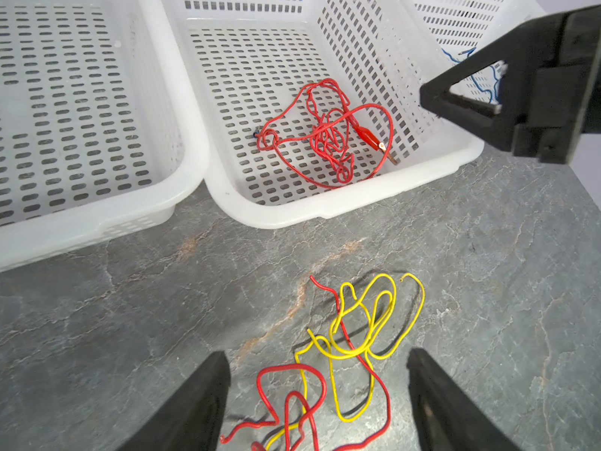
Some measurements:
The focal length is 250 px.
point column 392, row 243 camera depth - 29.7 centimetres
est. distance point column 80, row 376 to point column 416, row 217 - 34.9 centimetres
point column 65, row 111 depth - 24.8 centimetres
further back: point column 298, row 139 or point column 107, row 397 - point column 298, row 139
